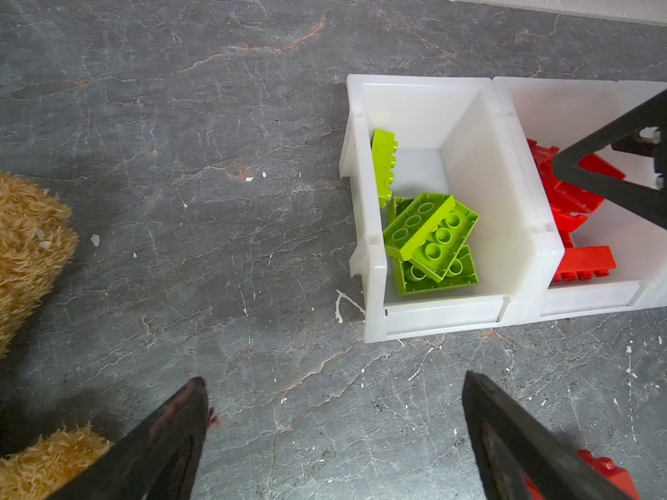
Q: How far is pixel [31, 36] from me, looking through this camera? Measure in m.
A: Pixel [31, 36] sits about 0.281 metres away.
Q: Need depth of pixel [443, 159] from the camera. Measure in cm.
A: Around 27.8 centimetres.
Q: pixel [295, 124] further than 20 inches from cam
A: No.
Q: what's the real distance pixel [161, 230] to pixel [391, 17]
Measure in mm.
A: Straight line: 352 millimetres.
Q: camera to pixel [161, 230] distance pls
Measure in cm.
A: Its depth is about 23.9 centimetres.
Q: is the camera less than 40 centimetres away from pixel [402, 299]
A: Yes.
